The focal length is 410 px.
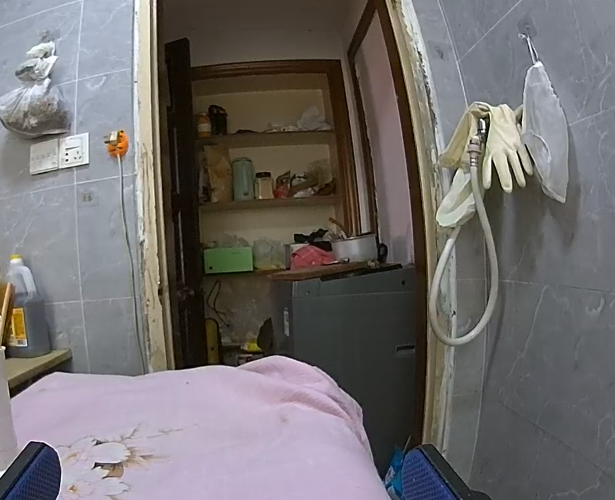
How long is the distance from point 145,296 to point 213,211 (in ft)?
4.54

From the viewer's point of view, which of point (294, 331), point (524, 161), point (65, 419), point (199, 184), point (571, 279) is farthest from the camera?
point (199, 184)

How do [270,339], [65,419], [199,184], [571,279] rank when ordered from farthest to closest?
[199,184], [270,339], [571,279], [65,419]

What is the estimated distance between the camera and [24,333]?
762 millimetres

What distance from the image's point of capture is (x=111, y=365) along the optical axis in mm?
888

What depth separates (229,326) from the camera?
223.3 centimetres

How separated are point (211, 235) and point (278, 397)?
1853 mm

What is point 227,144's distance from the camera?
2276 millimetres

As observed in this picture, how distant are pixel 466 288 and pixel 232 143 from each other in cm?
167.7

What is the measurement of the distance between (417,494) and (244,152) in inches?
91.78

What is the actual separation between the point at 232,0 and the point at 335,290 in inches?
65.47

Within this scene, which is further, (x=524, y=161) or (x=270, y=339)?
(x=270, y=339)

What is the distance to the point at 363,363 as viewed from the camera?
1340 mm

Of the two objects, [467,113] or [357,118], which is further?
[357,118]

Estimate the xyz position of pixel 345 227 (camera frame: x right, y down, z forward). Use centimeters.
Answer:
(20.8, -12.2, 223.8)

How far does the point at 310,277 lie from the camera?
133.9 cm

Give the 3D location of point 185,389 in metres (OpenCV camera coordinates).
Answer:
(-0.167, 0.193, 0.530)

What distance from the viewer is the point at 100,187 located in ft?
2.97

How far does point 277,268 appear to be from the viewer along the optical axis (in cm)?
219.1

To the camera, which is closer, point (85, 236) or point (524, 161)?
point (524, 161)

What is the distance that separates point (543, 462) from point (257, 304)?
1.78m

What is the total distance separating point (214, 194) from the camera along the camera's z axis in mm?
2206

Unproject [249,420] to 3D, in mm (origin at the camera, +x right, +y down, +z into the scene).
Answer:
(-62, 191, 432)
